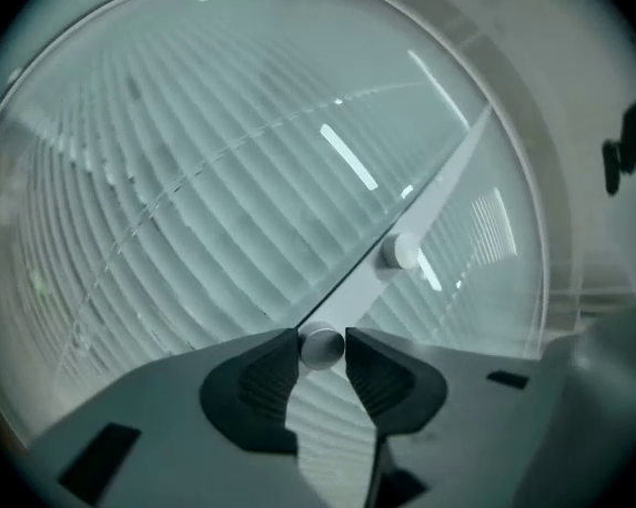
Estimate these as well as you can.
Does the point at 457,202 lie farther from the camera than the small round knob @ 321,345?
Yes
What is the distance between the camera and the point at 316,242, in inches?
6
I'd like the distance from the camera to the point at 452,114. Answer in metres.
0.26
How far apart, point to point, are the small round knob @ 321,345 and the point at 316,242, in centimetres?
8
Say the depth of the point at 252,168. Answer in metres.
0.13
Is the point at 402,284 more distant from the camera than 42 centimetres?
No
